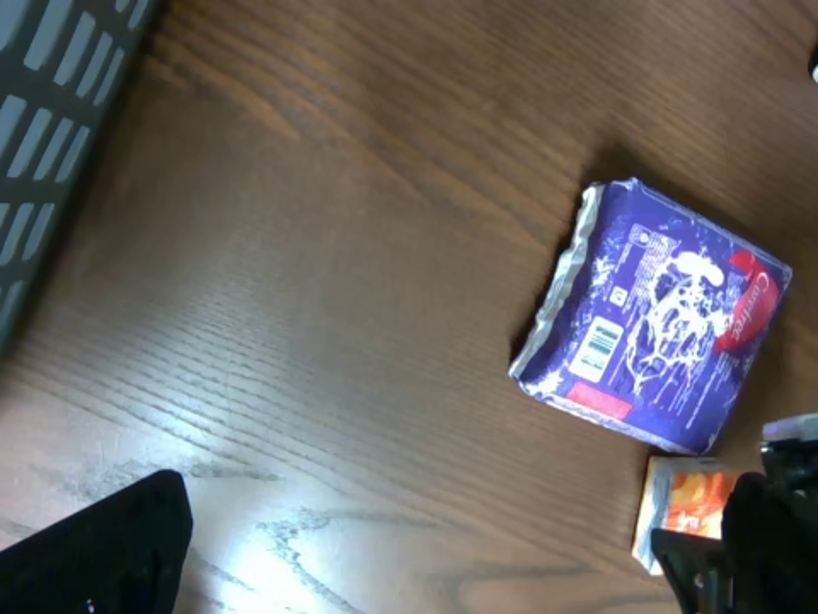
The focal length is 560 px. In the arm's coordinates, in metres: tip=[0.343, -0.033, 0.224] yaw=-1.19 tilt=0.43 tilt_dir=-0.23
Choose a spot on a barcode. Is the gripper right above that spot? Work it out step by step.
Barcode: at (604, 335)
Where the gripper would land: (349, 325)
Error right in the picture ≈ 0.130 m
Error up in the picture ≈ -0.001 m
Picture right, in the arm's axes = (cos(yaw), sin(yaw)) = (cos(-1.19), sin(-1.19)) = (0.372, -0.928)
Picture up, in the arm's axes = (-sin(yaw), cos(yaw)) = (0.928, 0.372)
Move = error right * picture right + error up * picture up = 0.130 * (0.372, -0.928) + (-0.001) * (0.928, 0.372) = (0.047, -0.121) m
Target = tip + move = (0.343, -0.033) + (0.047, -0.121) = (0.390, -0.154) m
Length of the move = sqrt(0.047^2 + (-0.121)^2) = 0.130 m
Lined up (within 0.02 m)? 0.130 >= 0.02, so no
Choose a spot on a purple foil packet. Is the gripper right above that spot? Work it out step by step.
Purple foil packet: at (663, 297)
Where the gripper would land: (349, 325)
Error right in the picture ≈ 0.164 m
Error up in the picture ≈ 0.019 m
Picture right, in the arm's axes = (cos(yaw), sin(yaw)) = (cos(-1.19), sin(-1.19)) = (0.372, -0.928)
Picture up, in the arm's axes = (-sin(yaw), cos(yaw)) = (0.928, 0.372)
Move = error right * picture right + error up * picture up = 0.164 * (0.372, -0.928) + 0.019 * (0.928, 0.372) = (0.079, -0.145) m
Target = tip + move = (0.343, -0.033) + (0.079, -0.145) = (0.422, -0.178) m
Length of the move = sqrt(0.079^2 + (-0.145)^2) = 0.165 m
Lined up (within 0.02 m)? 0.165 >= 0.02, so no
